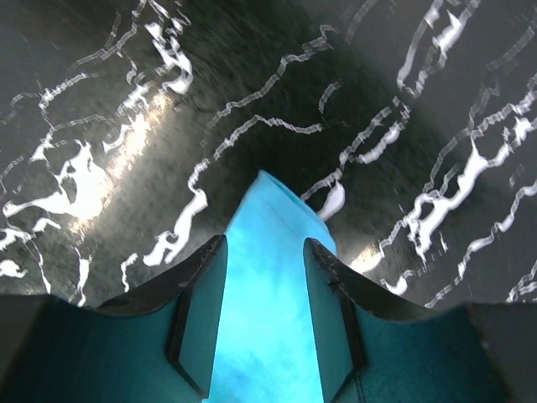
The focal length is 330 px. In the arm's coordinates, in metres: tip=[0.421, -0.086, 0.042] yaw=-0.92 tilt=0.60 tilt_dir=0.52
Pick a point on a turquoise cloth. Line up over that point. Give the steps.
Turquoise cloth: at (265, 358)
Going straight down, the gripper lands at: (262, 230)
Gap right in the picture ≈ 0.003 m
Gap up in the picture ≈ -0.077 m
Picture right, in the arm's axes = (cos(yaw), sin(yaw)) = (cos(-0.92), sin(-0.92)) = (0.606, -0.796)
Picture up, in the arm's axes = (-sin(yaw), cos(yaw)) = (0.796, 0.606)
Move = gap right × picture right + gap up × picture up = 0.003 × (0.606, -0.796) + (-0.077) × (0.796, 0.606) = (-0.059, -0.049) m
Goal = tip + move = (0.421, -0.086) + (-0.059, -0.049) = (0.362, -0.135) m
Distance to move = √((-0.059)² + (-0.049)²) = 0.077 m
Lined up to begin with (within 0.02 m)? 0.077 ≥ 0.02, so no
